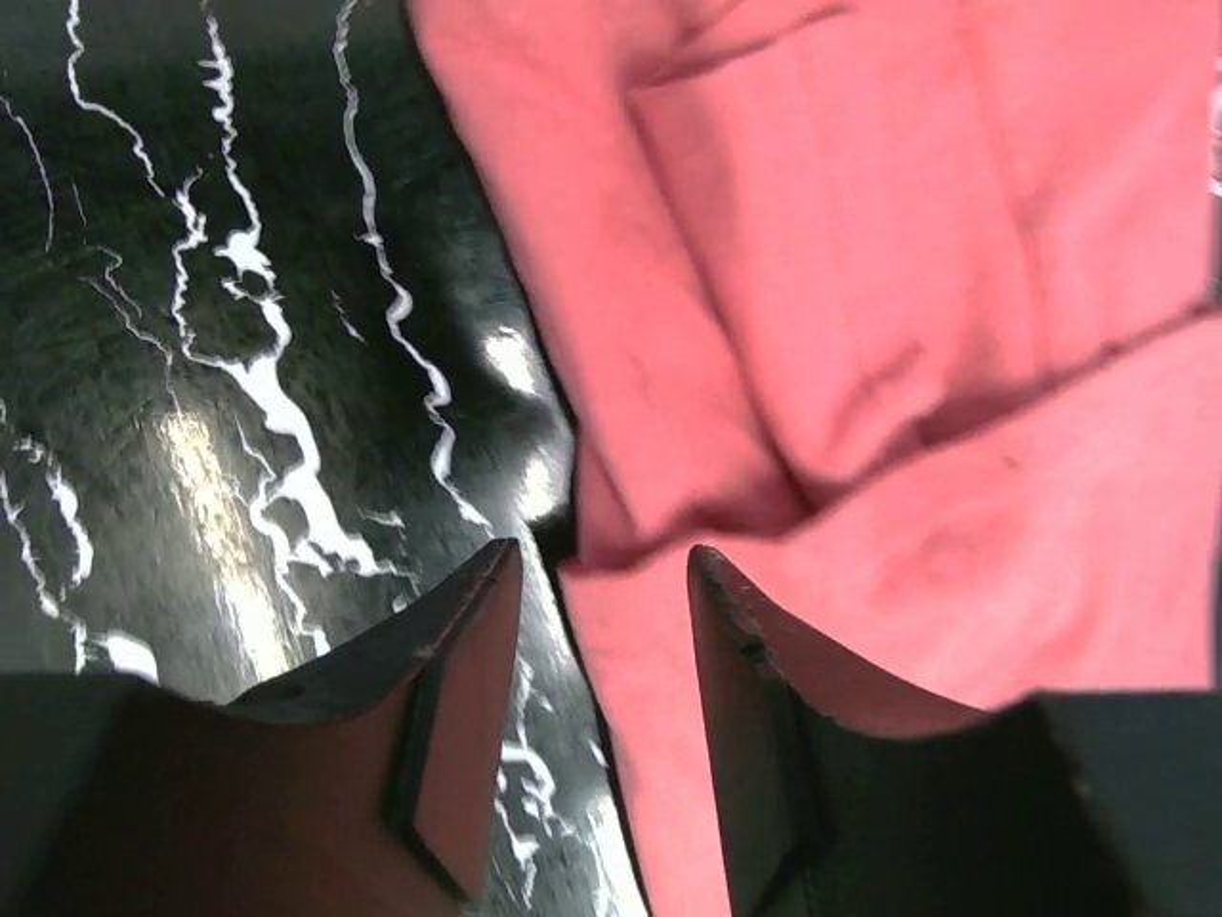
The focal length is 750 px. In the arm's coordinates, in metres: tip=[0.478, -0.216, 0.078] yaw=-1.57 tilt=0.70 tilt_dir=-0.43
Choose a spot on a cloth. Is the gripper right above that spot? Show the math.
Cloth: pixel (863, 262)
Spot straight below the gripper: (530, 483)
Offset right in the image ~ 0.091 m
Offset up in the image ~ 0.061 m
Image right, in the arm's axes = (cos(yaw), sin(yaw)) = (cos(-1.57), sin(-1.57)) = (0.001, -1.000)
Image up, in the arm's axes = (-sin(yaw), cos(yaw)) = (1.000, 0.001)
Move = offset right * image right + offset up * image up = 0.091 * (0.001, -1.000) + 0.061 * (1.000, 0.001) = (0.061, -0.091) m
Goal = tip + move = (0.478, -0.216) + (0.061, -0.091) = (0.539, -0.307) m
Length of the move = sqrt(0.061**2 + (-0.091)**2) = 0.110 m
Lined up (within 0.02 m)? 0.110 >= 0.02, so no
